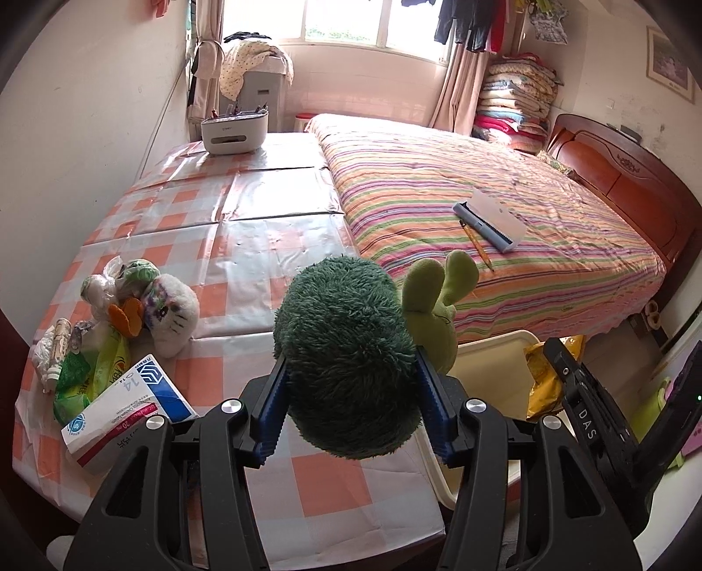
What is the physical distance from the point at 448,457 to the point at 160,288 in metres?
0.297

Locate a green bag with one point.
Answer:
(88, 374)

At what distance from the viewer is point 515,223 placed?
1.456ft

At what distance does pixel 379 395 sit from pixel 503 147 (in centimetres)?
201.5

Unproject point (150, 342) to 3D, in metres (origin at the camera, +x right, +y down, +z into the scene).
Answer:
(-0.234, 0.062, 0.245)

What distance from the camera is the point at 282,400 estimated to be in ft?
0.298

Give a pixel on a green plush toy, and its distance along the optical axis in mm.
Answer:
(351,360), 98 mm

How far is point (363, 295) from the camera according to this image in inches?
4.46

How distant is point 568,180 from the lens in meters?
1.319

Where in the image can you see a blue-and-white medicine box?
(127, 409)

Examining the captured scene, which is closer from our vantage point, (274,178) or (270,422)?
(270,422)

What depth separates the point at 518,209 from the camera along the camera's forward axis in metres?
0.636

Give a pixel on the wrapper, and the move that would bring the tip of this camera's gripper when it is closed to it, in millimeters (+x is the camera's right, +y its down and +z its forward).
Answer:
(549, 374), offset (162, 35, 41)

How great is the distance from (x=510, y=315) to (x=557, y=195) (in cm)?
91.9

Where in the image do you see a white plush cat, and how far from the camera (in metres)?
[171, 312], 0.227 metres

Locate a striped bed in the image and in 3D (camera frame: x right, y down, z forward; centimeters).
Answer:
[556, 263], at (44.6, -5.6, 46.8)

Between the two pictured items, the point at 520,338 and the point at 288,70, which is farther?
the point at 288,70

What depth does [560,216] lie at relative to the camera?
2.299 ft

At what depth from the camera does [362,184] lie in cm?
60.1

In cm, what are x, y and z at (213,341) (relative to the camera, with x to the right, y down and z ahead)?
(-15.2, 5.7, 26.4)

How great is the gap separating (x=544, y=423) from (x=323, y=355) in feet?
0.269

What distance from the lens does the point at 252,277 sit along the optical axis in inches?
13.40

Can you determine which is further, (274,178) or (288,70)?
(288,70)
